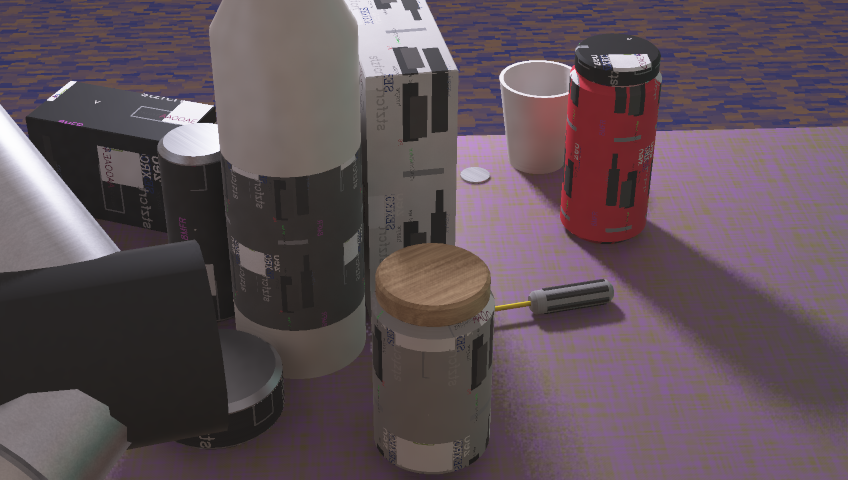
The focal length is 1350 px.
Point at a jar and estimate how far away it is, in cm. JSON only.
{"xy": [610, 137], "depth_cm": 96.9}
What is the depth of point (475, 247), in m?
1.022
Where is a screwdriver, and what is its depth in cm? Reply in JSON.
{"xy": [566, 297], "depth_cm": 94.4}
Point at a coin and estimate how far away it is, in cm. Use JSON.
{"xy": [475, 175], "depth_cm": 110.7}
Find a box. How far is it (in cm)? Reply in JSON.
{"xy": [405, 130], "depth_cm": 86.1}
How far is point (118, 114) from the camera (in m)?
1.025
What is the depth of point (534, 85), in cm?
112.5
